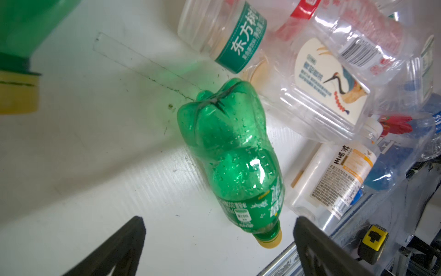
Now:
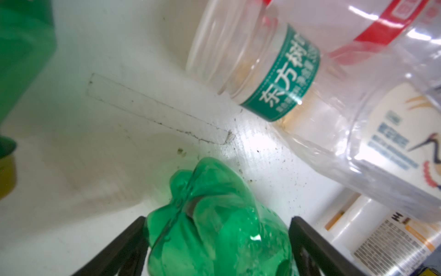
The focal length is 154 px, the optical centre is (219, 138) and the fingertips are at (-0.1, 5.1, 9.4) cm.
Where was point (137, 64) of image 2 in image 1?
[136, 29]
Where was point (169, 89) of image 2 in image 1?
[162, 52]
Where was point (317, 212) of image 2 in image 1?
[284, 171]
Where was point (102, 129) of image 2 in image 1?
[104, 81]
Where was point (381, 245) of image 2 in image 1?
[329, 183]
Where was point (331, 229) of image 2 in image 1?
[295, 187]
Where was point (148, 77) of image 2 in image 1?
[145, 41]
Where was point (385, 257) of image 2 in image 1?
[332, 191]
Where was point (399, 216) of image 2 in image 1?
[338, 160]
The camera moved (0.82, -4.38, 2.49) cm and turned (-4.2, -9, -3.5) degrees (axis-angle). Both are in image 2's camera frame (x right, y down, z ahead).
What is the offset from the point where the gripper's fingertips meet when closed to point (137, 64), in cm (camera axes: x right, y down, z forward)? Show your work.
In image 1: (136, 29)
Lens distortion: small, but non-square pixels can throw off triangulation
Depth by eye ≈ 8.2 cm
Right of the camera ≈ -4.4 cm
Down from the camera ≈ -3.7 cm
Offset = (right, down, depth) - fingertips = (-4.4, -3.7, 8.2) - (-0.1, 5.1, 9.4) = (-4.3, -8.8, -1.2) cm
Is that point where the fingertips would close? no
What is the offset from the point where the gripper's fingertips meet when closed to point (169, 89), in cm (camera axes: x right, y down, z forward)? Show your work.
In image 1: (162, 52)
Lens distortion: small
Corrected for the turn = (162, 52) rotated by (4.2, 9, 3.5) degrees = (192, 38)
Parallax in y = 38 - 89 = -51 px
Pixels from centre = 38 - 138 = -100 px
Depth = (focal length * move down - pixels from centre * move ahead) / parallax = (154 * (-4.38) - (-100) * 2.49) / (-51) = (-674.52 - (-249)) / (-51) = -425.52 / (-51) = 8.3 cm
Right of the camera ≈ -2.7 cm
Down from the camera ≈ -2.5 cm
Offset = (right, down, depth) - fingertips = (-2.7, -2.5, 8.3) - (-0.1, 5.1, 9.4) = (-2.6, -7.6, -1.1) cm
Is that point where the fingertips would close? no
